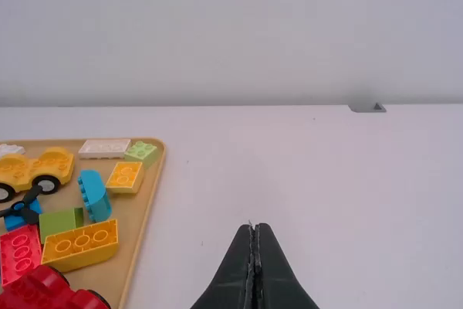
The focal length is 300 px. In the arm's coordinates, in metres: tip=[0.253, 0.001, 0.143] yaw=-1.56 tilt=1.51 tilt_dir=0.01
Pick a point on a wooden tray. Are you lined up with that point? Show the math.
Wooden tray: pixel (130, 241)
Spot straight below the gripper: below the image
Error right in the image ≈ -0.123 m
Error up in the image ≈ 0.146 m
Image right, in the arm's axes = (cos(yaw), sin(yaw)) = (cos(-1.56), sin(-1.56)) = (0.011, -1.000)
Image up, in the arm's axes = (-sin(yaw), cos(yaw)) = (1.000, 0.011)
Move = error right × image right + error up × image up = -0.123 × (0.011, -1.000) + 0.146 × (1.000, 0.011) = (0.145, 0.125) m
Goal = tip + move = (0.253, 0.001) + (0.145, 0.125) = (0.398, 0.126) m
Distance to move = √(0.145² + 0.125²) = 0.191 m
Lined up (within 0.02 m)? 0.191 ≥ 0.02, so no
